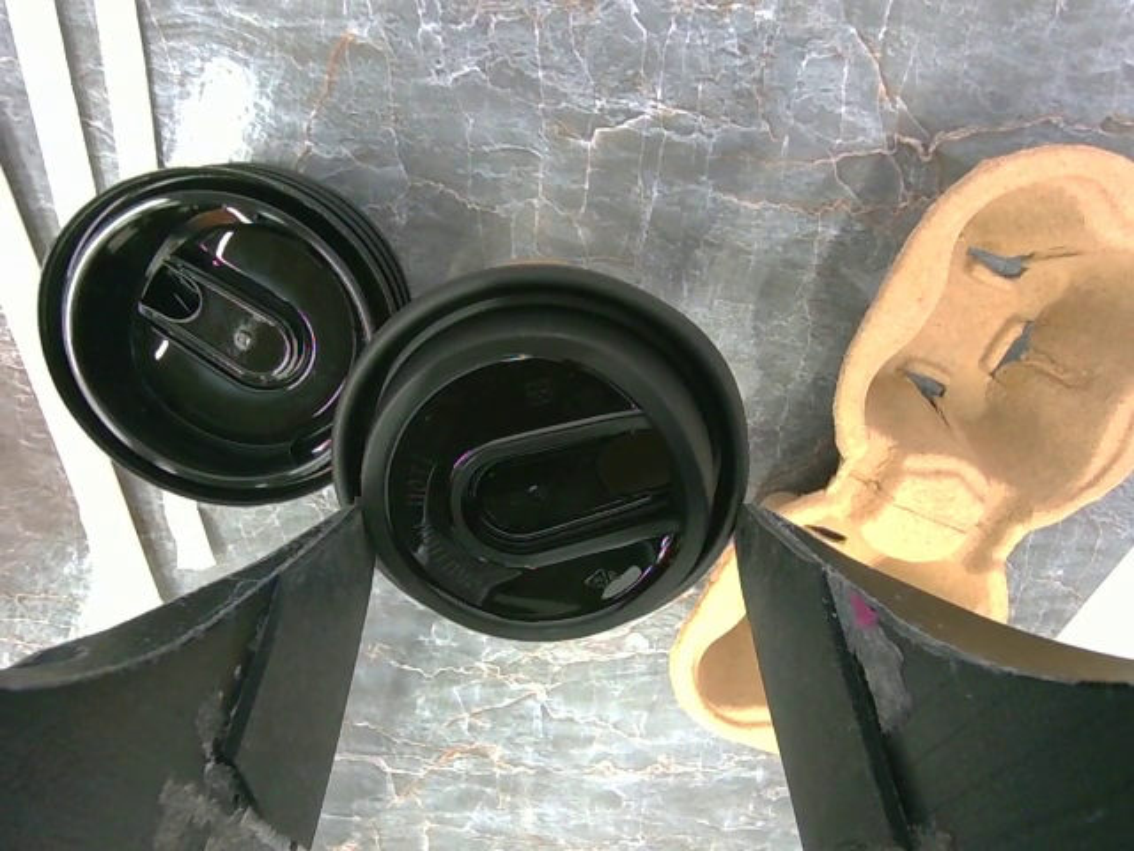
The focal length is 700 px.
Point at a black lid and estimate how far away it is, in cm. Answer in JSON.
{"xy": [541, 435], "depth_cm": 13.4}
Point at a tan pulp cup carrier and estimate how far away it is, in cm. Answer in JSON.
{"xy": [986, 390], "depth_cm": 24.7}
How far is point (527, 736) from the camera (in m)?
0.30
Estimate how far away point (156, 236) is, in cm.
17.7
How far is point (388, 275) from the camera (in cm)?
18.2
